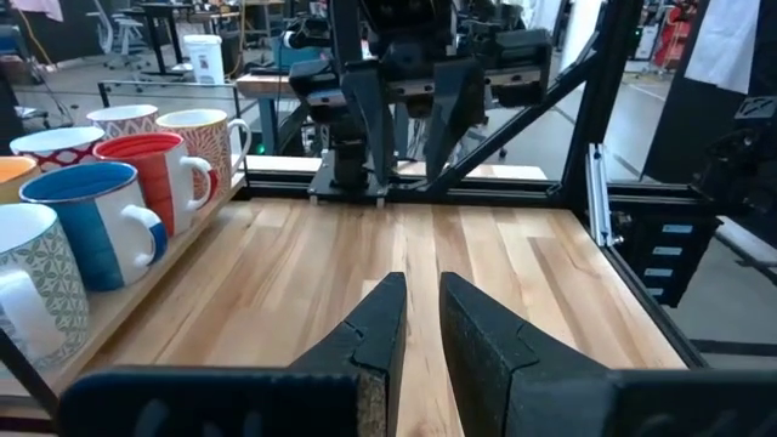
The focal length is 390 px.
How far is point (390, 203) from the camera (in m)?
0.643
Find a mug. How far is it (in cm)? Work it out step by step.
Location: (114, 230)
Opposite edges: (66, 167), (143, 273)
Apparent size = √((143 - 66)² + (273 - 167)²) = 131 px
Real size ≈ 12.1 cm
Depth = focal length · real size / apparent size = 390 · 12.1 / 131 = 36.0 cm
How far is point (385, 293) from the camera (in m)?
0.090
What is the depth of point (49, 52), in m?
4.416
